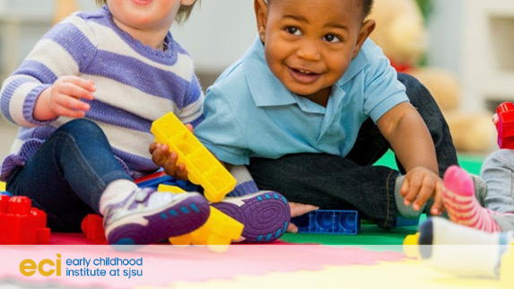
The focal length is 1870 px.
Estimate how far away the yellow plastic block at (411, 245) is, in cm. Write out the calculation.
Edges: (410, 234), (410, 258)
Physical size ≈ 2.9 cm
Size in the image = 258 - 234 = 24 px
Distance from the camera = focal length · physical size / size in the image = 1870 · 2.9 / 24 = 226.0 cm
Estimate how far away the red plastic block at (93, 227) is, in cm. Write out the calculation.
Edges: (93, 213), (93, 243)
Physical size ≈ 3.7 cm
Size in the image = 243 - 213 = 30 px
Distance from the camera = focal length · physical size / size in the image = 1870 · 3.7 / 30 = 230.6 cm
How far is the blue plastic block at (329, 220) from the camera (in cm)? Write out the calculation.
Edges: (290, 220), (360, 223)
Physical size ≈ 9.1 cm
Size in the image = √((360 - 290)² + (223 - 220)²) = 70 px
Distance from the camera = focal length · physical size / size in the image = 1870 · 9.1 / 70 = 243.1 cm
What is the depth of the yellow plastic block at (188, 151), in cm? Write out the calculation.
Edges: (156, 119), (227, 195)
Physical size ≈ 12.9 cm
Size in the image = √((227 - 156)² + (195 - 119)²) = 104 px
Distance from the camera = focal length · physical size / size in the image = 1870 · 12.9 / 104 = 232.0 cm
